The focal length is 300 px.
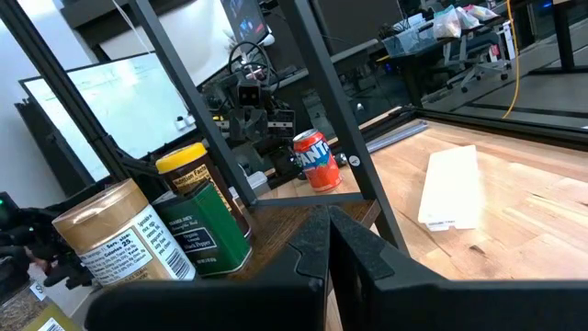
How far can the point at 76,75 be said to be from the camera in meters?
2.719

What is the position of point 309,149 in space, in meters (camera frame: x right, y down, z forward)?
(0.018, -0.033, 0.572)

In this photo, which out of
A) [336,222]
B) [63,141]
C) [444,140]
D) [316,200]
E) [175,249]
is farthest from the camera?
[63,141]

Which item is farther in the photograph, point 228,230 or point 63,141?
point 63,141

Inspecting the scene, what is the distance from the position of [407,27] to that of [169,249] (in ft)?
8.411

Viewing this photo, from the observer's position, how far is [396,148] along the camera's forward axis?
654mm

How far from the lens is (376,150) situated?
27.28 inches

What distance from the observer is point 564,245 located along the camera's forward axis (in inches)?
10.84

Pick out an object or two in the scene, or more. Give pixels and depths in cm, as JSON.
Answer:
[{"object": "yellow-lidded jar", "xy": [185, 159], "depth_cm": 27.3}, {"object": "tan-lidded jar", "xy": [115, 234], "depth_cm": 19.9}]

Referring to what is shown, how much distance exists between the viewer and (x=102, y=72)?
2.928m

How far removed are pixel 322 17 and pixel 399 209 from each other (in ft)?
4.597

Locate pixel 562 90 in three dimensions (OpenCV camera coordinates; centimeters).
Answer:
(208.8, -60.6, 234.0)

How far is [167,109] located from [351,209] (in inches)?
140.78

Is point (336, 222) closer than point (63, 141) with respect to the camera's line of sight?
Yes

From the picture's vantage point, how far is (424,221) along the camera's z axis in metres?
0.362

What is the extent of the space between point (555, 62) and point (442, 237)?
11.555 feet

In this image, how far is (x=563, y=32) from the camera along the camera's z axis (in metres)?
2.541

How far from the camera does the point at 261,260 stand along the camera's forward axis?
268 mm
